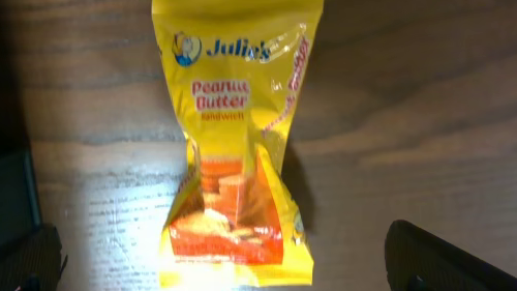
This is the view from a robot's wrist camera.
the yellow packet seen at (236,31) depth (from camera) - 12.0 cm
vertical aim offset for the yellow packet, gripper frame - up by 5.2 cm
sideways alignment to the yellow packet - right by 0.6 cm
